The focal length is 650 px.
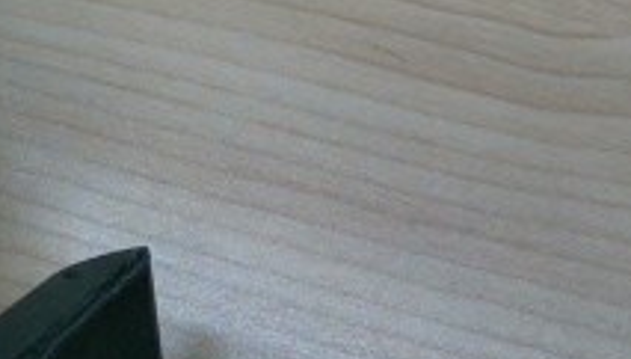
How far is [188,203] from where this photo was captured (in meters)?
0.116

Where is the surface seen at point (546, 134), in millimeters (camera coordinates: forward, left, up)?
(114, -42, 8)

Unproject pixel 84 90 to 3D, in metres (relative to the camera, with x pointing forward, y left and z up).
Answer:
(0.132, 0.044, 0.017)

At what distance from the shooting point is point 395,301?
0.333ft

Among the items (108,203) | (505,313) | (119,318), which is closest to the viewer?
(119,318)

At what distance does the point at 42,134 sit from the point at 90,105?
0.010m

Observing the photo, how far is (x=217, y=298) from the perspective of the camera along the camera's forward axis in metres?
0.106

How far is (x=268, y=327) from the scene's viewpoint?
4.03 inches

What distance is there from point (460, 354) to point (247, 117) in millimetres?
59

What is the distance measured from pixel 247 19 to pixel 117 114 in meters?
0.032

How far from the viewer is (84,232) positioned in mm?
116

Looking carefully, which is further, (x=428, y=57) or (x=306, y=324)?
(x=428, y=57)

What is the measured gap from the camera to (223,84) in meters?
0.129

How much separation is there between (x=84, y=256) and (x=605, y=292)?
3.40 inches

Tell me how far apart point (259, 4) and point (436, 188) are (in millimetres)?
57

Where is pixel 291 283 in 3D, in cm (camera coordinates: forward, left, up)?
(10.6, 0.4, -1.7)

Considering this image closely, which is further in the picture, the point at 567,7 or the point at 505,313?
the point at 567,7

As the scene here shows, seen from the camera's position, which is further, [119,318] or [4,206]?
[4,206]

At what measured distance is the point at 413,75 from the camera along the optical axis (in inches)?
4.90

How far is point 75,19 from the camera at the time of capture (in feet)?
0.467

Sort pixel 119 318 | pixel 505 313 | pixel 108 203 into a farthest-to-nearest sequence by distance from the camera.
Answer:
pixel 108 203 → pixel 505 313 → pixel 119 318

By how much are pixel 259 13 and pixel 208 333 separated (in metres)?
0.068

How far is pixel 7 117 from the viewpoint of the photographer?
0.131 m
